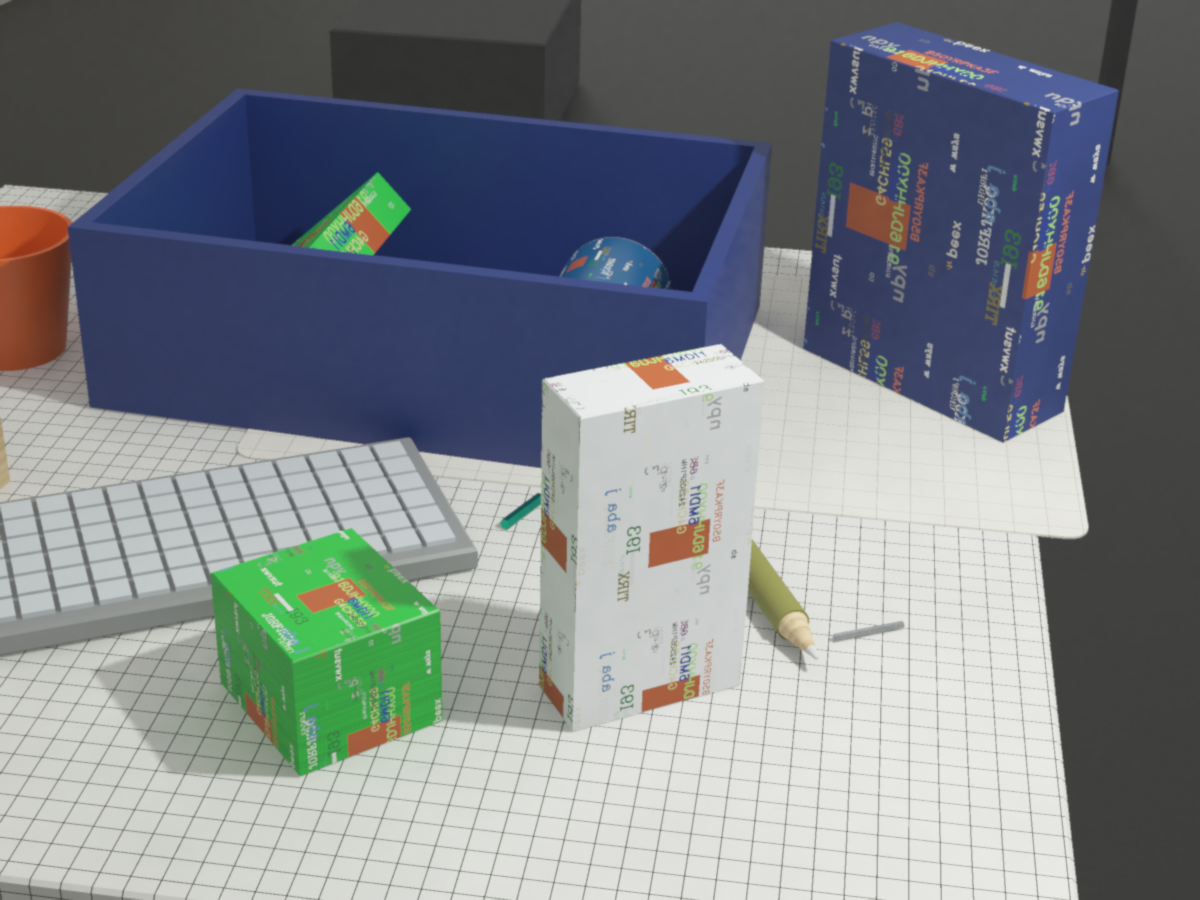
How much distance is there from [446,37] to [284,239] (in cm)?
235.9

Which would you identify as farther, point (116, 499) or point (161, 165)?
point (161, 165)

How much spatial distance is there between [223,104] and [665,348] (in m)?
0.421

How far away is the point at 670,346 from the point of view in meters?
1.042

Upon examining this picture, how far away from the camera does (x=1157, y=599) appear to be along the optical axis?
2378 millimetres

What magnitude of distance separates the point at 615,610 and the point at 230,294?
0.358 metres

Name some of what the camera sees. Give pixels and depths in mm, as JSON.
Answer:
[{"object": "box", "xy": [328, 649], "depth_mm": 829}]

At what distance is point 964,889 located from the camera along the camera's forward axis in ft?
2.624

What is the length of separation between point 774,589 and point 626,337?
0.573ft

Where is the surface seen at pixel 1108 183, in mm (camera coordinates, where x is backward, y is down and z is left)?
(-3649, -522, -996)

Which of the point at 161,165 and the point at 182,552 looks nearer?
the point at 182,552

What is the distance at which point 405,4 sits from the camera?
3.799 meters

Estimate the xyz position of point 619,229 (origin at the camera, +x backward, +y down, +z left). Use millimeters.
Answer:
(-1289, -153, -13)

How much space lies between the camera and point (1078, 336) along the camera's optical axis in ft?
9.989

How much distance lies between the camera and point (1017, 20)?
4.599 metres

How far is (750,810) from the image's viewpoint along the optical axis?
2.758 ft

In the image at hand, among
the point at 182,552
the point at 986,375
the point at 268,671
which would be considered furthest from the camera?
the point at 986,375

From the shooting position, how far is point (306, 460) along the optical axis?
107.2cm
